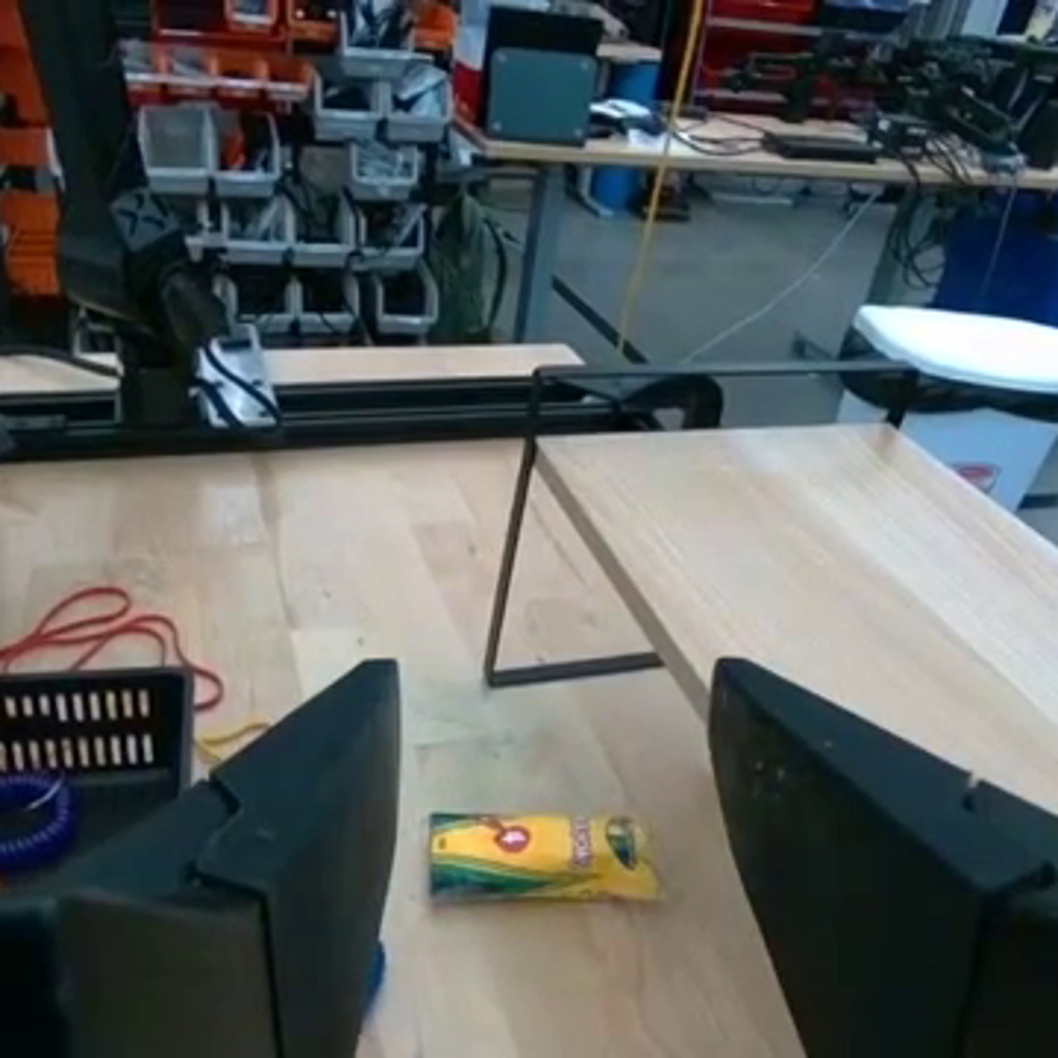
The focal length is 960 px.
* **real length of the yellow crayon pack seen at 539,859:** 9.5 centimeters
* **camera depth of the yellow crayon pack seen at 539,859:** 39.5 centimeters
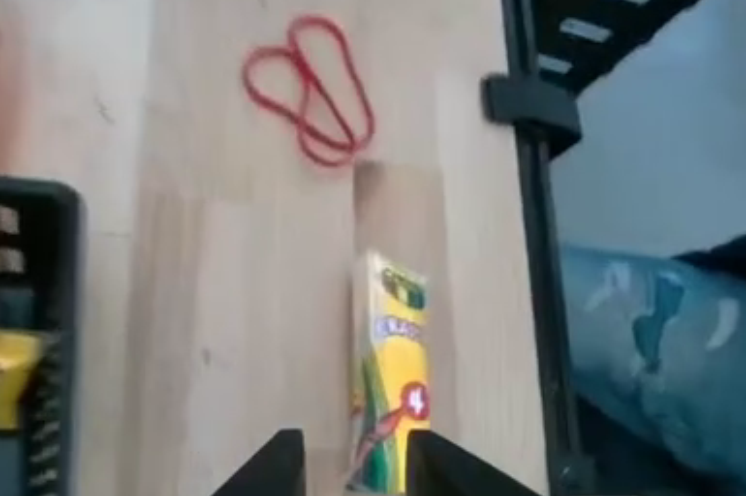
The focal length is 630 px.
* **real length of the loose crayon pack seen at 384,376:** 9.0 centimeters
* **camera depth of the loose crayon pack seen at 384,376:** 23.2 centimeters
